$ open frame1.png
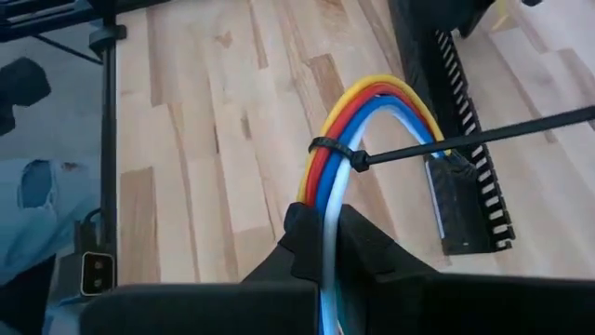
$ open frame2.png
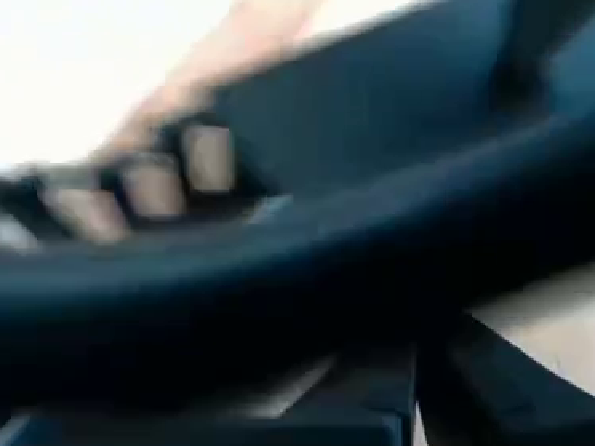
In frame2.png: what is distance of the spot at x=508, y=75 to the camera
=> That's 110 mm.
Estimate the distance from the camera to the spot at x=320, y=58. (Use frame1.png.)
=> It's about 434 mm away.
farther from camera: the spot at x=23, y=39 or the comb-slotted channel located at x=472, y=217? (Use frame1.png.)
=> The spot at x=23, y=39 is further.
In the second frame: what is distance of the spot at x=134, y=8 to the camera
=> Approximately 180 mm.
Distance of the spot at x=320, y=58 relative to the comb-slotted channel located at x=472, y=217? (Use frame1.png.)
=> About 283 mm, straight-line.
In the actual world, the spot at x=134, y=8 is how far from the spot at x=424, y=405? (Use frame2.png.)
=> The distance is about 157 mm.
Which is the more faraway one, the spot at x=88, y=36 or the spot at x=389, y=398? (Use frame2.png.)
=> the spot at x=88, y=36
